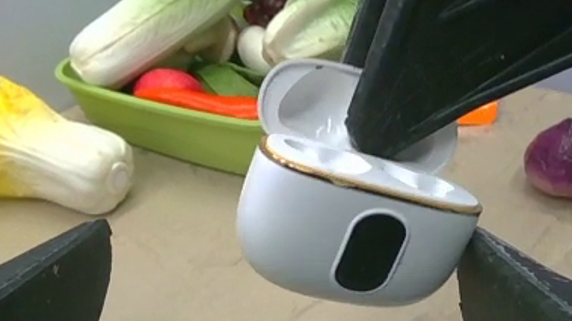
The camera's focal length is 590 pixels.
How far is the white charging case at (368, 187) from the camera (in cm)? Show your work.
Physical span: about 5.1 cm
Endpoints: (250, 165), (480, 209)
Apparent span = sqrt((480 - 250)^2 + (209 - 165)^2) = 234 px
Distance from the camera = focal length * physical span / apparent span = 590 * 5.1 / 234 = 12.9 cm
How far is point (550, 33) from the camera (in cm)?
13.8
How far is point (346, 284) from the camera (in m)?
0.123
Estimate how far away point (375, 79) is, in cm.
13.5
